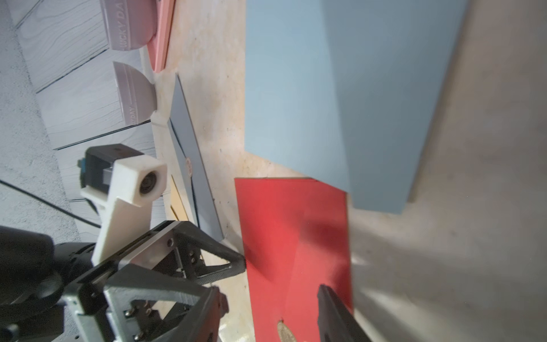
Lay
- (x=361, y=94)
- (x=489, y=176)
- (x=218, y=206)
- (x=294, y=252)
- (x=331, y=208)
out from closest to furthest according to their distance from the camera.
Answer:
1. (x=489, y=176)
2. (x=361, y=94)
3. (x=331, y=208)
4. (x=294, y=252)
5. (x=218, y=206)

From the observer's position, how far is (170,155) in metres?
0.374

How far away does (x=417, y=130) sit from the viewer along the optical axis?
60 mm

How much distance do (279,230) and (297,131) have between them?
0.064 m

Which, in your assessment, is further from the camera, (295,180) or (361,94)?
(295,180)

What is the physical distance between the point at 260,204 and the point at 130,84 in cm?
37.8

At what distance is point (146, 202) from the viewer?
0.146 metres

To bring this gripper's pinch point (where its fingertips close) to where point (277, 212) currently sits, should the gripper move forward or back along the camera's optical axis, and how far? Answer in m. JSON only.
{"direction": "forward", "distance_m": 0.033}

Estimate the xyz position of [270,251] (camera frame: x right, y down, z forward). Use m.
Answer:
(0.001, 0.049, 0.143)

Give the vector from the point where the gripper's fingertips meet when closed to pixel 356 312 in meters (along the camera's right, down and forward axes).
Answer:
(0.041, 0.008, -0.003)

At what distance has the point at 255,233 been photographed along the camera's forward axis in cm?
15.6

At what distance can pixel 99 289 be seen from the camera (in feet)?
0.434

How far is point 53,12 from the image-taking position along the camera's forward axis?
438mm

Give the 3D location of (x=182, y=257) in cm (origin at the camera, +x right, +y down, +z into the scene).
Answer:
(-8.6, 7.0, 19.0)

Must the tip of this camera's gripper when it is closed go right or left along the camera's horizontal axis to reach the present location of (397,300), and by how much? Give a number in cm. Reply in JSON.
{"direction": "right", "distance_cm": 5.0}

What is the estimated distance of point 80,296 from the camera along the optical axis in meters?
0.121

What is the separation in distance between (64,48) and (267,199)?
0.656m

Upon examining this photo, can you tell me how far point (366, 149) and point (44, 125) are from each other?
717 millimetres

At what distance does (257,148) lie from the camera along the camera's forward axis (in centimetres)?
13.1

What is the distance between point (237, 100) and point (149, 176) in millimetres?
86

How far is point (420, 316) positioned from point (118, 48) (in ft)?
1.376

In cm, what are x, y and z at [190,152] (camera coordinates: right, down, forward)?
(-10.7, -3.6, 26.0)

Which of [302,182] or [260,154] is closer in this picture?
[302,182]

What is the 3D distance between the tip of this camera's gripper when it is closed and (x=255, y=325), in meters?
0.122

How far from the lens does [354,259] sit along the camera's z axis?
88mm

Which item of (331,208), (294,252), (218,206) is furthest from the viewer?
(218,206)
